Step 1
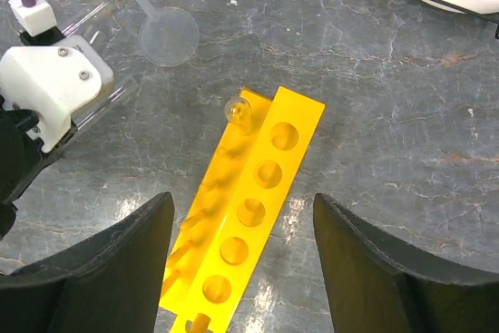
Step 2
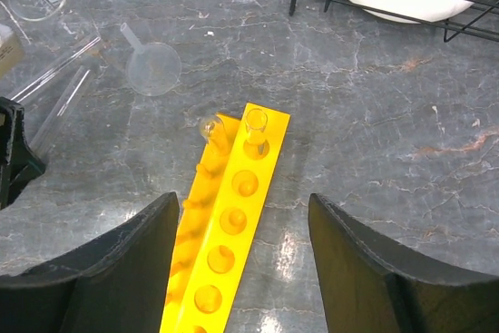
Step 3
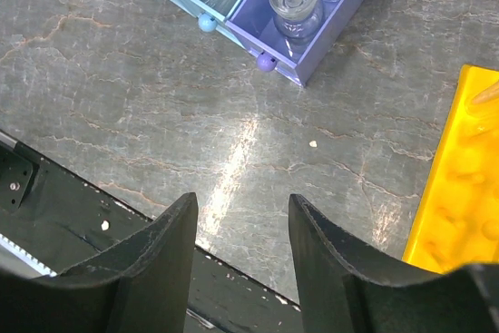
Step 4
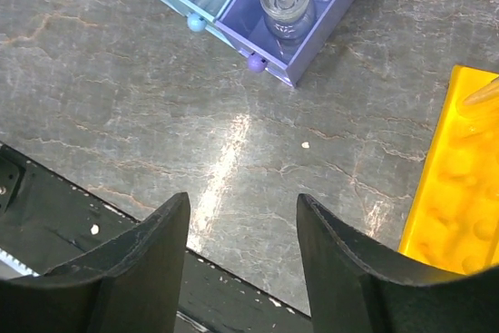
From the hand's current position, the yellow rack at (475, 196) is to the right.
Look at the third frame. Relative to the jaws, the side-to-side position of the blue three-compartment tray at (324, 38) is 7.1 centimetres to the right.
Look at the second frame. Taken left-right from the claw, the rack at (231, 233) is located 1.1 centimetres to the left.
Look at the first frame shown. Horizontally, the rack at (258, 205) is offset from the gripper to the right.
